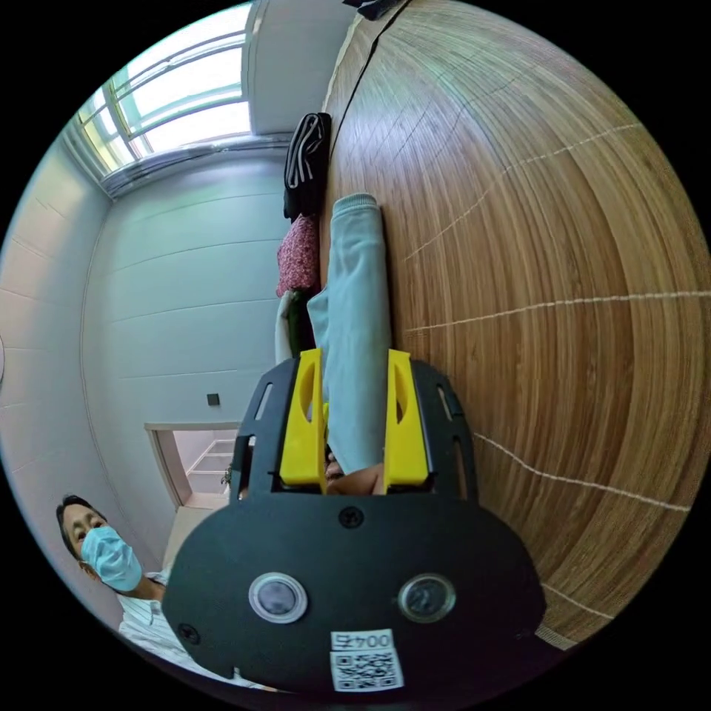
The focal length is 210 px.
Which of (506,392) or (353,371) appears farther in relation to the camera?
(353,371)

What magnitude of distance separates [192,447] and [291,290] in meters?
4.118

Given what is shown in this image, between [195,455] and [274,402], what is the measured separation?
4.613m

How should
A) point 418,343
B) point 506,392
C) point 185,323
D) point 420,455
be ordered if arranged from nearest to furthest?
point 420,455 < point 506,392 < point 418,343 < point 185,323

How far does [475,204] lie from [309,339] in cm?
71.6

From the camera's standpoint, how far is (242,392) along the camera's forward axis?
4.780 feet

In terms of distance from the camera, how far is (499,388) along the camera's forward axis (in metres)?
0.091

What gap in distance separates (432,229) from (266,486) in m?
0.178

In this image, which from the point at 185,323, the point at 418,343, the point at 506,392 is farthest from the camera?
the point at 185,323

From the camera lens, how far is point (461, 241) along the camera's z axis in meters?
0.105

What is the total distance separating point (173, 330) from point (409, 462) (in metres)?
1.945

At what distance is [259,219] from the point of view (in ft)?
4.681

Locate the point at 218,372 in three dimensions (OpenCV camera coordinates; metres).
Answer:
(-1.070, 0.091, 1.400)

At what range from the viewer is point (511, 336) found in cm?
8.2

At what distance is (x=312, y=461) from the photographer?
6.4cm

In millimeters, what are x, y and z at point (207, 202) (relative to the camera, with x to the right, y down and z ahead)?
(-1367, -1455, 1261)

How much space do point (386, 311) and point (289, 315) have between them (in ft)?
1.974

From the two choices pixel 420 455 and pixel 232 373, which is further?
pixel 232 373

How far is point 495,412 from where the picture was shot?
0.304ft

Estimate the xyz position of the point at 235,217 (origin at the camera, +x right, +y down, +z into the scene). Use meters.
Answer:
(-1.050, -1.251, 1.364)

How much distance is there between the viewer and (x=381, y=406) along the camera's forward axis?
0.639 ft

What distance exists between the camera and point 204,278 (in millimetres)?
1331

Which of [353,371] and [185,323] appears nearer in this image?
[353,371]
